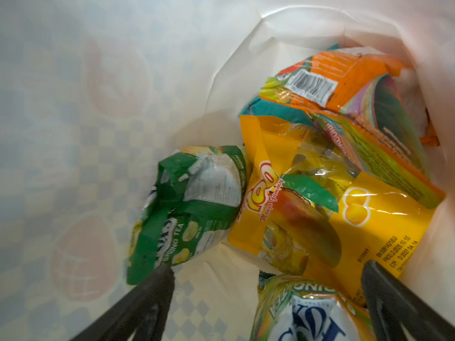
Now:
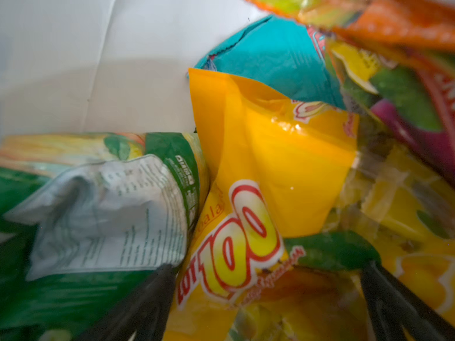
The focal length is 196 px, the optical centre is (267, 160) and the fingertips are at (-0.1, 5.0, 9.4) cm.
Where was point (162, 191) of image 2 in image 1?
[231, 168]
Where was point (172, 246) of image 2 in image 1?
[235, 196]
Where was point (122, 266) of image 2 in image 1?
[215, 200]
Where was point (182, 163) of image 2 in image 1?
[238, 158]
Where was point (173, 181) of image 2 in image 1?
[234, 165]
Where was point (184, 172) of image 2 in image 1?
[239, 162]
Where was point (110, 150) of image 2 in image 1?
[211, 150]
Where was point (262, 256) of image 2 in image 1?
[269, 187]
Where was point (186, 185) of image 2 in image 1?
[240, 168]
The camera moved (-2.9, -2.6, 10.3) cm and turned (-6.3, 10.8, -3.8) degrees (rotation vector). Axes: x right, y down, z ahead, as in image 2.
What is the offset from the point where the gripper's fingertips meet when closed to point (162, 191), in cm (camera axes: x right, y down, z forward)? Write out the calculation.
Same point in image 1: (231, 168)
Lens distortion: small, but non-square pixels can throw off triangulation
Depth by eye ~ 8.7 cm
Right of the camera = (x - centre x) * depth / focal length = (162 - 267) * 8.7 / 196 = -4.7 cm
Down from the camera = (y - centre y) * depth / focal length = (191 - 160) * 8.7 / 196 = 1.4 cm
Offset = (right, down, depth) - fingertips = (-4.7, 1.4, 8.7) - (-0.1, 5.0, 9.4) = (-4.6, -3.6, -0.7) cm
Between the fingers? no
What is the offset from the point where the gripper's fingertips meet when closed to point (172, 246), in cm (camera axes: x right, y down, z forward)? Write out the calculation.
Same point in image 1: (235, 196)
Lens distortion: small
Without the rotation = (235, 196) rotated by (6.3, -10.8, 3.8) degrees = (194, 172)
Shift in y = 172 - 246 = -74 px
Pixels from centre = 172 - 160 = 12 px
Depth = (focal length * move down - pixels from centre * move ahead) / shift = (196 * (-2.6) - 12 * 10.3) / (-74) = (-509.6 - 123.6) / (-74) = -633.2 / (-74) = 8.6 cm
Right of the camera ~ -4.1 cm
Down from the camera ~ 3.5 cm
Offset = (right, down, depth) - fingertips = (-4.1, 3.5, 8.6) - (-0.1, 5.0, 9.4) = (-4.0, -1.5, -0.8) cm
Between the fingers? maybe
